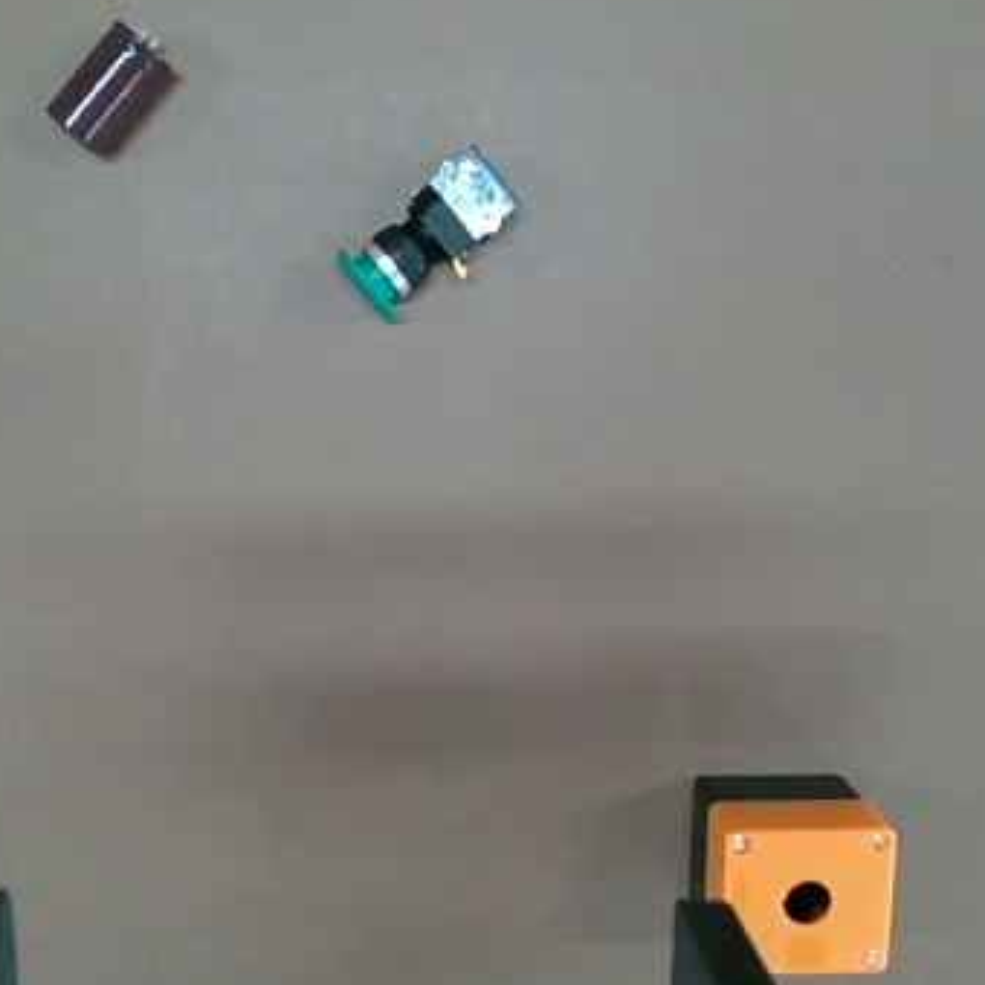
**The orange box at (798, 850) - right of the hand or not?**
yes

**How far forward must the end effector still travel before its fingertips come level with the orange box? Report lengths in m. Digits only.**
0.325

